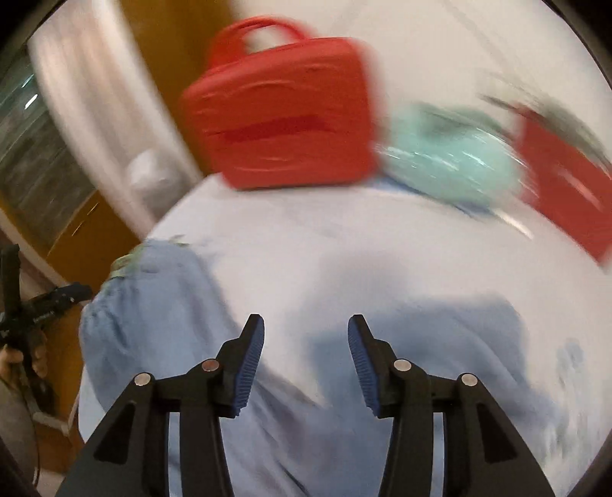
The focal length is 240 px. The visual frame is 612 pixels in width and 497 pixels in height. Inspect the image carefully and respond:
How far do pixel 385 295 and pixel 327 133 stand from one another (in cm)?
22.3

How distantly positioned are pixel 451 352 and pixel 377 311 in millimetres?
93

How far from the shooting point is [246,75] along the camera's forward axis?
22.8cm

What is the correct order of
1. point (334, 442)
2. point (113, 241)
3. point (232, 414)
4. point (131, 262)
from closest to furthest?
point (232, 414) < point (334, 442) < point (131, 262) < point (113, 241)

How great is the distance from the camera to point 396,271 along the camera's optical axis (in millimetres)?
255

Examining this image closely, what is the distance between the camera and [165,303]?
29.7 centimetres

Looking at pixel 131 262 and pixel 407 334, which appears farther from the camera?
pixel 131 262

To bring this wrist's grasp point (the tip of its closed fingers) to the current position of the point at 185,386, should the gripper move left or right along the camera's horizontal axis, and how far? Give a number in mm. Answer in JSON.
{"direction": "left", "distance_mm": 41}

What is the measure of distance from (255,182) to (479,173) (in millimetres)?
354

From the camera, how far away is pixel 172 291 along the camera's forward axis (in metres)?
0.31

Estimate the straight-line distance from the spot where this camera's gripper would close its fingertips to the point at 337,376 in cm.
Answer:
11.2

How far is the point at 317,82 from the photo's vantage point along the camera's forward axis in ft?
0.74

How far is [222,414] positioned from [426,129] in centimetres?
36.1

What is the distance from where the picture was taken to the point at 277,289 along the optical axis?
0.924 feet

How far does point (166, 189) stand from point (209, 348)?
116.2 cm

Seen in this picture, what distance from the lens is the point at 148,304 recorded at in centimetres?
29.6

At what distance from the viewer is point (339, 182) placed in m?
0.37

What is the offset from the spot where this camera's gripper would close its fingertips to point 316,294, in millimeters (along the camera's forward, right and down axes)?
(136, 13, 4)

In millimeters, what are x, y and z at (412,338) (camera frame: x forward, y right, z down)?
(207, 109, 79)

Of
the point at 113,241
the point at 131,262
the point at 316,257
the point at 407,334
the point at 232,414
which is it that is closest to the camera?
the point at 232,414

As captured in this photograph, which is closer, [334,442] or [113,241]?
[334,442]

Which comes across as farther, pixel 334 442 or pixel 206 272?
pixel 206 272

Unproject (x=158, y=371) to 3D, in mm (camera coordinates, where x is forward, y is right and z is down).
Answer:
(221, -177, 137)

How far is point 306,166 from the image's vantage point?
34.1cm

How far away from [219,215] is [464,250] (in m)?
0.40

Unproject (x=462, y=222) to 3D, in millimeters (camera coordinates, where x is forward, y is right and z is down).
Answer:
(266, 219, -50)

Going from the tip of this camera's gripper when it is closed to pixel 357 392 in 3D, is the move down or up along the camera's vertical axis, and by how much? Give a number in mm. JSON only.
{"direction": "down", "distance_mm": 88}
